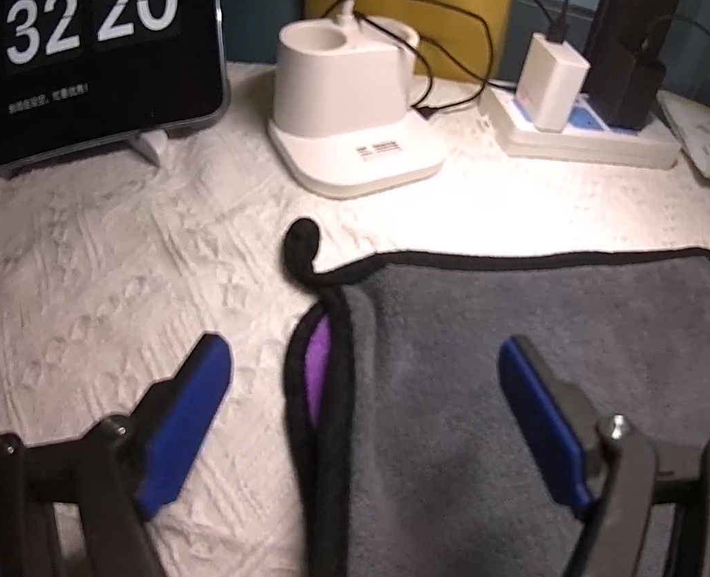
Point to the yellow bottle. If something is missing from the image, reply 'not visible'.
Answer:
not visible
